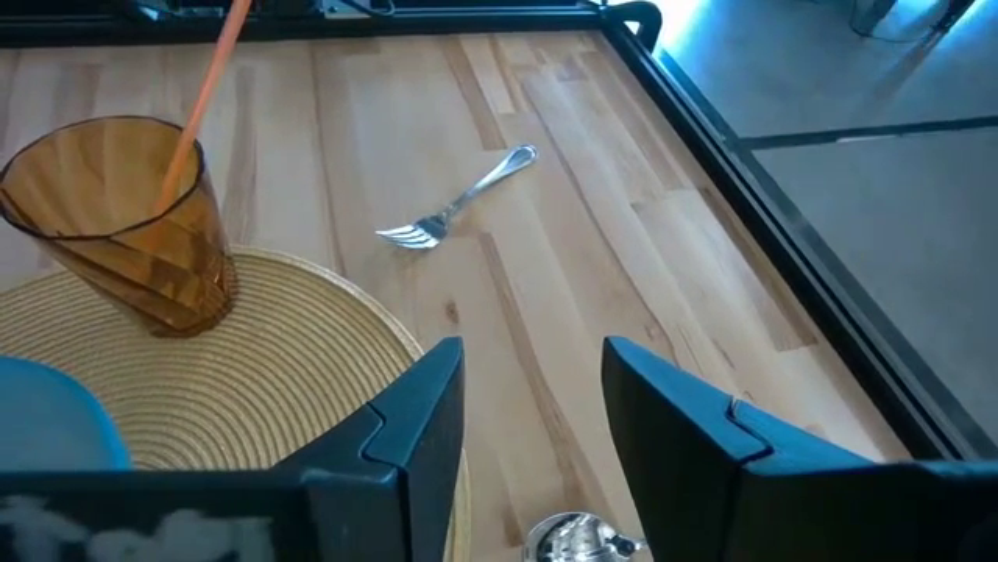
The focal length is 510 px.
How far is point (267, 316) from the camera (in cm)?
33.9
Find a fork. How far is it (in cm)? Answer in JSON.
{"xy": [421, 234], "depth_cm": 39.6}
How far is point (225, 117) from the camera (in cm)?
45.2
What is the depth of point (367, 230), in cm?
39.6
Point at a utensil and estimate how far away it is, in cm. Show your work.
Pixel: (573, 537)
Edge pixels: (527, 537), (629, 537)
Span in the image = 629 − 527 = 102 px
True span ≈ 5.7 cm
Depth = focal length × true span ÷ span in the image = 510 × 5.7 ÷ 102 = 28.5 cm
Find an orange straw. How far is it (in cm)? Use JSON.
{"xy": [189, 131], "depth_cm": 26.2}
